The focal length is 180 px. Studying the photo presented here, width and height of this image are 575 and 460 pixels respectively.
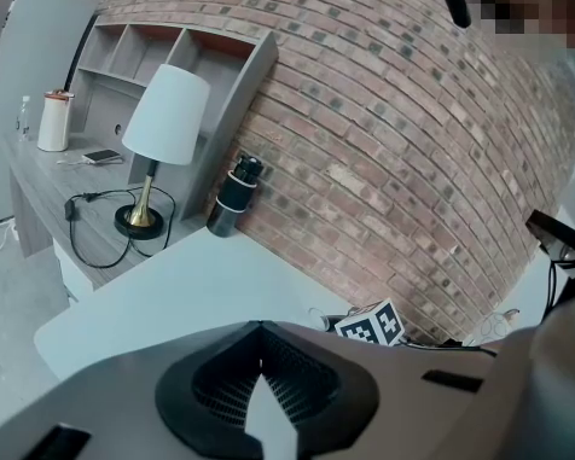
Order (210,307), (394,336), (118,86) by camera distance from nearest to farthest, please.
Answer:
(394,336)
(210,307)
(118,86)

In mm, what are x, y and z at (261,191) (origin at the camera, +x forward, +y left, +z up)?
(590, 84, 128)

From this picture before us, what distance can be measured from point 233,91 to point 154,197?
0.423 meters

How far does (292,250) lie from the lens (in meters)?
0.640

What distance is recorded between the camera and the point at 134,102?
1.615 feet

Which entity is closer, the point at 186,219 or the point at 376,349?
the point at 376,349

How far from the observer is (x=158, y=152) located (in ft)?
0.886

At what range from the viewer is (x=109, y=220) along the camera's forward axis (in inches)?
12.91

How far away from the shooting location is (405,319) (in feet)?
2.206

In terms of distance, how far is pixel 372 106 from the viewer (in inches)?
18.50

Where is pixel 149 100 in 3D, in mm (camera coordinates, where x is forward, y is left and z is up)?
(229, 236, 237)

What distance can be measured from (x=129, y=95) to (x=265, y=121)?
1.989 ft

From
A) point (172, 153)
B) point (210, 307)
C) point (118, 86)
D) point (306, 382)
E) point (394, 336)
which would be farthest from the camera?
point (118, 86)

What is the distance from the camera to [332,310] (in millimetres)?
571

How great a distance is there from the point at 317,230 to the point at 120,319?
0.561 m

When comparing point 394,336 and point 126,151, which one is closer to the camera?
point 394,336

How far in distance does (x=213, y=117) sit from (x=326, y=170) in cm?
40.1

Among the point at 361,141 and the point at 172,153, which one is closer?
the point at 172,153

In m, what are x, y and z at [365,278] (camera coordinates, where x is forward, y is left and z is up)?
(0.637, -0.284, -0.172)

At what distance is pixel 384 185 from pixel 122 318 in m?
0.704

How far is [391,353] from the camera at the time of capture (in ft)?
0.230

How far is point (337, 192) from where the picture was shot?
562 millimetres

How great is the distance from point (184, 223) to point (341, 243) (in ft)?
1.683
